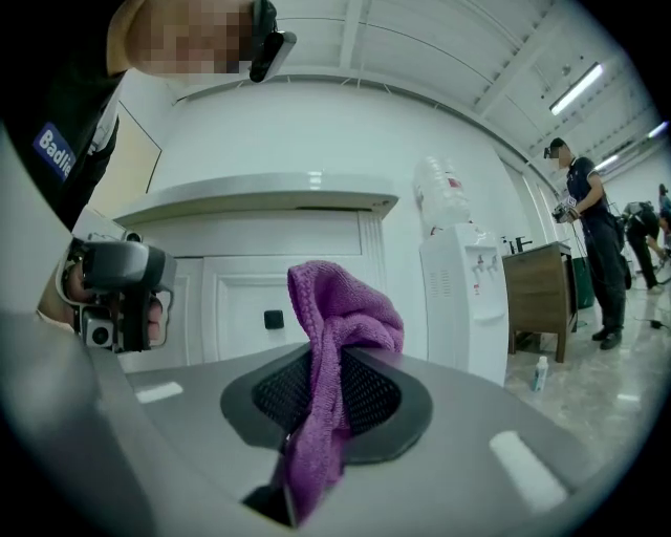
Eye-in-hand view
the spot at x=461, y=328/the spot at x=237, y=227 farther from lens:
spot at x=461, y=328
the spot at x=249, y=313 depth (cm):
24.2
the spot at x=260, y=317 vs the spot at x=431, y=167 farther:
spot at x=431, y=167
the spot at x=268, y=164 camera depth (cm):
78.5
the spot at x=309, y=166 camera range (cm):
81.5
